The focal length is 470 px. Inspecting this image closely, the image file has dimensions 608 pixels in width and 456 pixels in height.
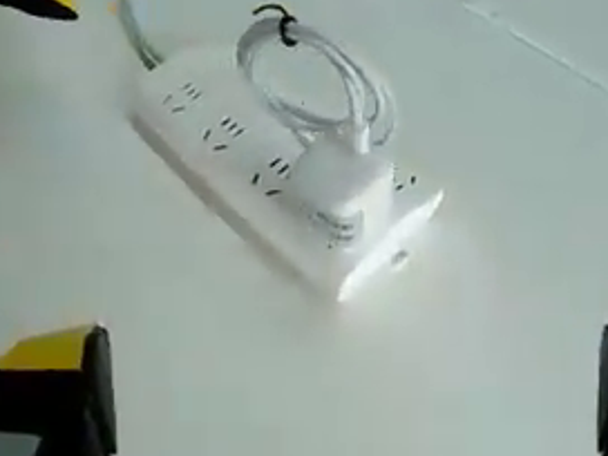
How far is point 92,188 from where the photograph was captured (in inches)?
10.75

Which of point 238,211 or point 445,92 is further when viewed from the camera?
point 445,92

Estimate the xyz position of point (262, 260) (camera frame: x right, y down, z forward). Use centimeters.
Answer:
(-2.3, 1.8, 25.8)

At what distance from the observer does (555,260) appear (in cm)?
27.4

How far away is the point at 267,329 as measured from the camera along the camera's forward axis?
0.233 metres

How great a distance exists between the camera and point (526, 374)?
0.738ft

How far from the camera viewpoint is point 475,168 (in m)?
0.321

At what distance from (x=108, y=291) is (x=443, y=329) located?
176 millimetres

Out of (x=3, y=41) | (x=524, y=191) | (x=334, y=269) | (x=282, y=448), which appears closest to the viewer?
(x=282, y=448)

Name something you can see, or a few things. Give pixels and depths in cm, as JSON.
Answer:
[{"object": "long white power strip", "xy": [264, 173], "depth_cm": 26.0}, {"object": "white charger", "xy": [349, 186], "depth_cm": 20.1}]

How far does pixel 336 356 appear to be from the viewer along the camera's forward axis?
22.8 cm

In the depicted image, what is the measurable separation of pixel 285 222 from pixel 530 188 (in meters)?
0.189

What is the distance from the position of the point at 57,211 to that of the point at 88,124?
0.080 m

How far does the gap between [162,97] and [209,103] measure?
0.111ft

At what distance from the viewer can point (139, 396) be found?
0.662 ft

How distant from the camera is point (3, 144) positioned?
11.17 inches

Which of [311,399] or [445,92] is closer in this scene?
[311,399]

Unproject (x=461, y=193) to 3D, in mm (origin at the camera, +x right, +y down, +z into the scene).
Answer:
(106, -21, 305)
